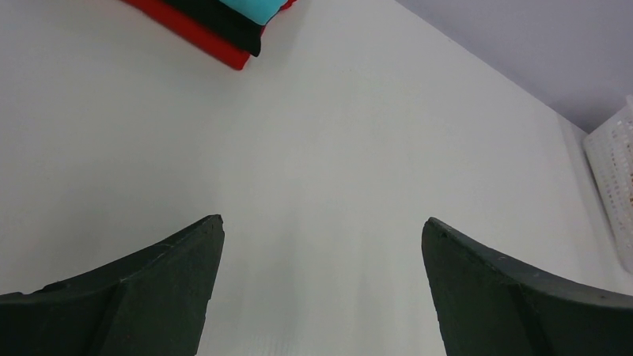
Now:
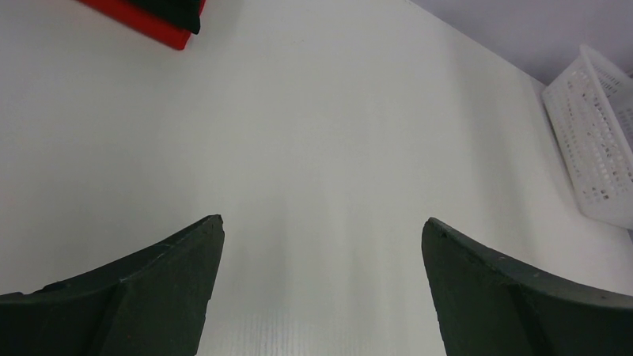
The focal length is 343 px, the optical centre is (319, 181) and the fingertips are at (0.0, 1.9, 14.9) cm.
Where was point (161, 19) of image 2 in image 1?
[226, 41]
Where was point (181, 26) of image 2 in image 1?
[243, 48]
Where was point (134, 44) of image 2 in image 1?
[198, 62]
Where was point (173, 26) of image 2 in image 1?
[236, 48]
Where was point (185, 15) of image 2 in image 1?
[247, 38]
